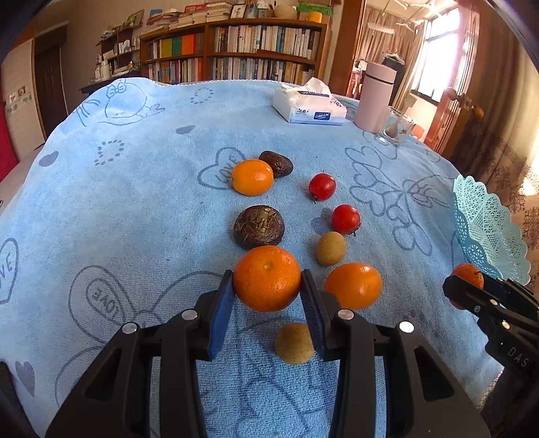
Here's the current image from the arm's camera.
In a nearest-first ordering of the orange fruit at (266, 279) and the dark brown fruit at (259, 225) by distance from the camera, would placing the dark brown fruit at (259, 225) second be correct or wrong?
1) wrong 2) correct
2
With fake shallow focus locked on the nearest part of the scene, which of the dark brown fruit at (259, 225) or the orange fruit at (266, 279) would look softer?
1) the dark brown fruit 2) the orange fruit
1
